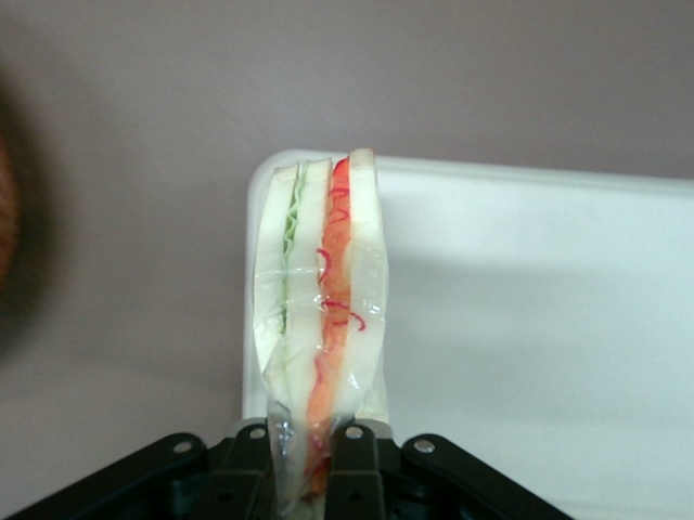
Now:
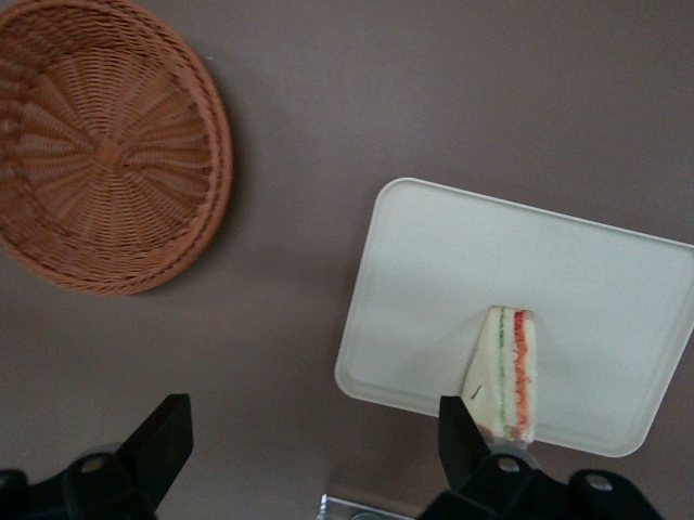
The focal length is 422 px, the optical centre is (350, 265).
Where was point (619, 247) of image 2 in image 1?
[652, 209]
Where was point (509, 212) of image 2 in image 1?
[464, 181]
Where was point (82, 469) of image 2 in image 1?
on the gripper
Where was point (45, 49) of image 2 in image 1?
out of view
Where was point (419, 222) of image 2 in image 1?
hidden
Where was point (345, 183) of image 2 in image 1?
[201, 176]
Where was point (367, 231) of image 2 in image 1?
[249, 245]
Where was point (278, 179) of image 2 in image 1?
[100, 186]
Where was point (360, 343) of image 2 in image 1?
hidden
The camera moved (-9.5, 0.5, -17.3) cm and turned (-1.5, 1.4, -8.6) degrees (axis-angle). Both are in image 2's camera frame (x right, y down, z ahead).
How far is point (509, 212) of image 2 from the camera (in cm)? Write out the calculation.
In image 1: (464, 181)
Lens distortion: small
Without the rotation = (464, 181) rotated by (1.5, -1.4, 8.6) degrees = (466, 187)
Disparity in x = 466 - 509 = -43 px
Pixels from centre = 466 - 350 = 116 px
Depth = (focal length * move right - pixels from centre * move ahead) / disparity = (422 * (-9.5) - 116 * (-17.3)) / (-43) = (-4009 - (-2006.8)) / (-43) = -2002.2 / (-43) = 46.6 cm
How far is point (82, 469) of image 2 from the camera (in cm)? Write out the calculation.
In image 1: it moves with the camera, so can't triangulate
Depth by eye ~ 10.1 cm
